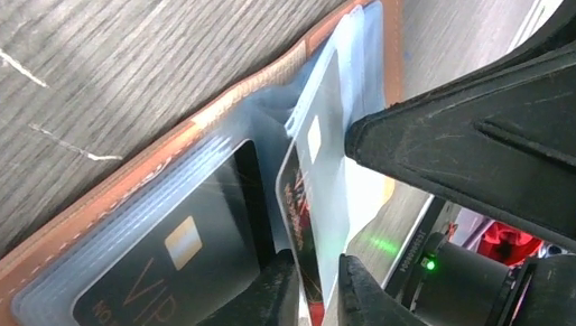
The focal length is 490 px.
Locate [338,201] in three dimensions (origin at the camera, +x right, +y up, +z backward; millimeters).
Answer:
(18, -13, -169)

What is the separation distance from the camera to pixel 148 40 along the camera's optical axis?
94 mm

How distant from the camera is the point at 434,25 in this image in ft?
0.732

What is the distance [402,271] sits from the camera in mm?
325

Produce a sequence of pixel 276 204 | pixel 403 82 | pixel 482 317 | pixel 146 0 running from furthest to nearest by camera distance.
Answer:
pixel 482 317 → pixel 403 82 → pixel 276 204 → pixel 146 0

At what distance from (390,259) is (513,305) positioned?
90 mm

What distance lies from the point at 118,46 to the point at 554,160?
0.119 meters

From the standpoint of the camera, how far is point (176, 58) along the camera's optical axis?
0.331ft

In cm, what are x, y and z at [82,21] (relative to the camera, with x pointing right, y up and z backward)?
(-3.3, 2.3, -8.2)

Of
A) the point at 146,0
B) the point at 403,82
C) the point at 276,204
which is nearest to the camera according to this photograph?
the point at 146,0

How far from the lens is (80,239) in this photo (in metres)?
0.089

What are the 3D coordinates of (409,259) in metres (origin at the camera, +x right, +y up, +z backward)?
(0.085, -0.067, -0.329)

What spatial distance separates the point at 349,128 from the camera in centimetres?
16.0

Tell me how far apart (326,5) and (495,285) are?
0.248 metres

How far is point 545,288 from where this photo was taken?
29.1cm

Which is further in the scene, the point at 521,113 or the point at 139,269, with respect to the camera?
the point at 521,113

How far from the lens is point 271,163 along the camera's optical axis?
0.122m

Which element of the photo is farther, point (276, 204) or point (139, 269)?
point (276, 204)

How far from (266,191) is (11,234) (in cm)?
6.0

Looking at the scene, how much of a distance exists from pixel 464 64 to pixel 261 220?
0.215m

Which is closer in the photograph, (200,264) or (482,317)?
(200,264)

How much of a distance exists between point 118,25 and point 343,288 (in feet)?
0.225

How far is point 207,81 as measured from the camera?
0.111 meters
